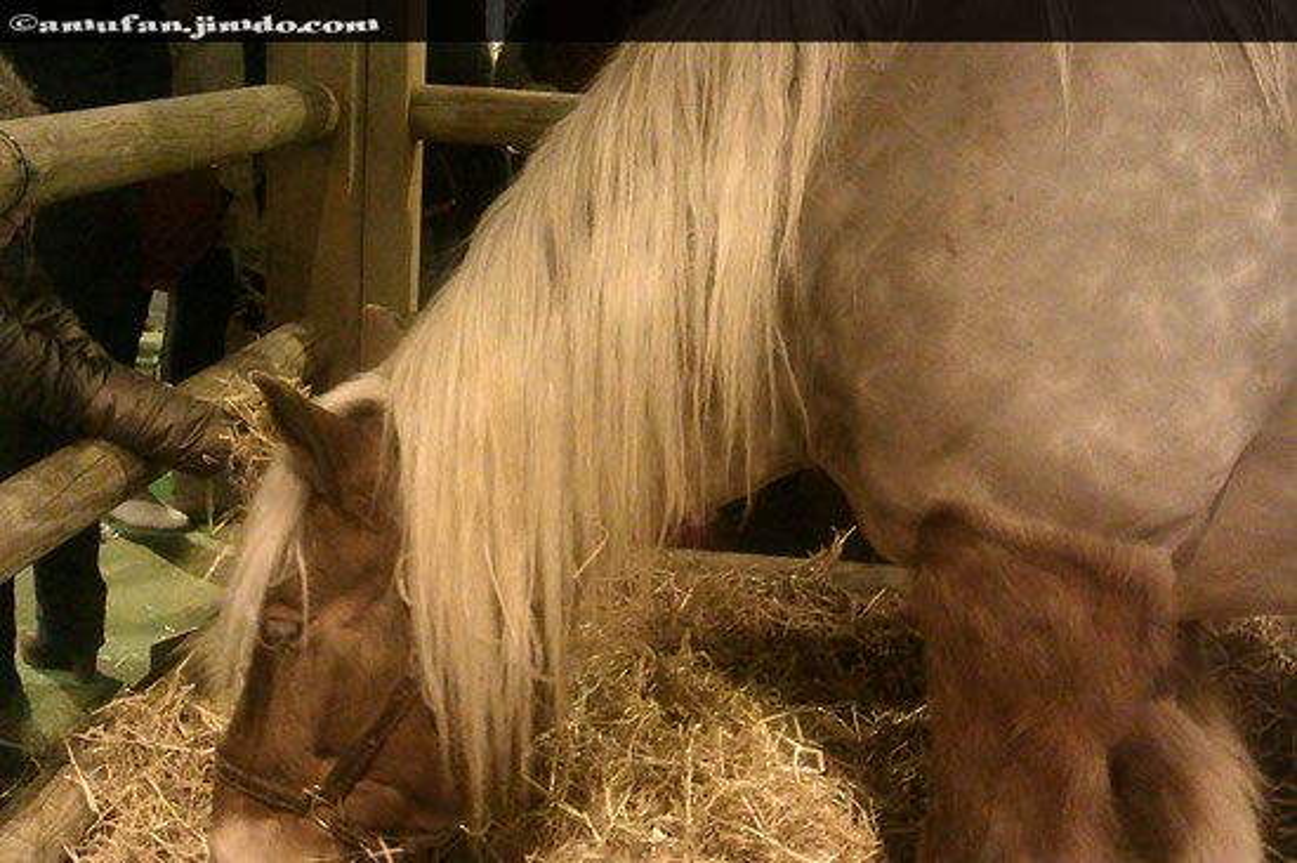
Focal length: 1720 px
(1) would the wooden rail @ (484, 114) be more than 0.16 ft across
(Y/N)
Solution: Y
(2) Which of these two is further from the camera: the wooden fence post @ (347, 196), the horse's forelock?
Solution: the wooden fence post
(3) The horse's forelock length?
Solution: 1.6 ft
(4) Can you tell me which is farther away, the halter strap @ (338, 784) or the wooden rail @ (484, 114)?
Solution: the wooden rail
